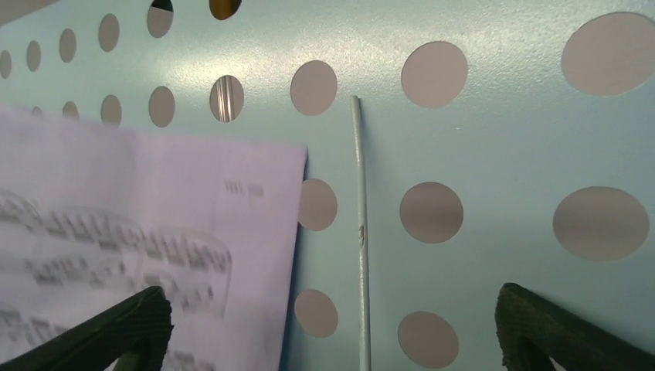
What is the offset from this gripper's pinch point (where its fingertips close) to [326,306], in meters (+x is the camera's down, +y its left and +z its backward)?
(0.009, 0.003, -0.024)

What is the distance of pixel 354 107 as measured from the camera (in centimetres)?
11.0

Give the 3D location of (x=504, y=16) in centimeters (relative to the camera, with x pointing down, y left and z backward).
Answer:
(-4.6, -4.7, -8.7)

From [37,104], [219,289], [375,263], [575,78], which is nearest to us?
[575,78]

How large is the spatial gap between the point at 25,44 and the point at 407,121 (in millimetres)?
271

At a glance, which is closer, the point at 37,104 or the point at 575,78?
the point at 575,78

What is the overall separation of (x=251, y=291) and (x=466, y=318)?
0.079 m

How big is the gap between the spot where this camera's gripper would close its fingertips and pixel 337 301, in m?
0.023

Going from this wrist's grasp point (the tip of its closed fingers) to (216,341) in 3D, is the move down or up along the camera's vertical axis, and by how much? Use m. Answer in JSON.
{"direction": "down", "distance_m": 0.029}

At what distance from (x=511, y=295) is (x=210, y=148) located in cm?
12.0

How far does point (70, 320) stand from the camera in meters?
0.147

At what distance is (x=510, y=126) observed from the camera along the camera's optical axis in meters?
0.087

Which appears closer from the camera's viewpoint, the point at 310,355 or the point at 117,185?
the point at 310,355

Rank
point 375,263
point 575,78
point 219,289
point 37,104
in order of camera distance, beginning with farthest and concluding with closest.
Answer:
1. point 37,104
2. point 219,289
3. point 375,263
4. point 575,78

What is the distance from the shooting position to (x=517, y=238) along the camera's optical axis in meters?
0.088

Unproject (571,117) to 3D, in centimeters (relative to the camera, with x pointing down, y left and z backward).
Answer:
(-1.8, -6.0, -8.1)

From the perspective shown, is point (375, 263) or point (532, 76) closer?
point (532, 76)

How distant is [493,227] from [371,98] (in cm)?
5.3

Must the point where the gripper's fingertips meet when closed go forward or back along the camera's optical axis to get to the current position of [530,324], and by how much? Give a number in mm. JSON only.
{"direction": "back", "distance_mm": 17}

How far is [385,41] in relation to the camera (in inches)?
4.08

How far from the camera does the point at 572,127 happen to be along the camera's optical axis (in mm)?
81

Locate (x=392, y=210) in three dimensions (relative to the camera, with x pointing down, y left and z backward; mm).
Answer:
(7, -20, -105)

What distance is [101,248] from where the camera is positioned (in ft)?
0.483

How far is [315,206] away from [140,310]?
61 mm

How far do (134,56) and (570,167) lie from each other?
188 millimetres

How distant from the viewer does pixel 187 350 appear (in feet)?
0.458

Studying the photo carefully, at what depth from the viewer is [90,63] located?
0.612 ft
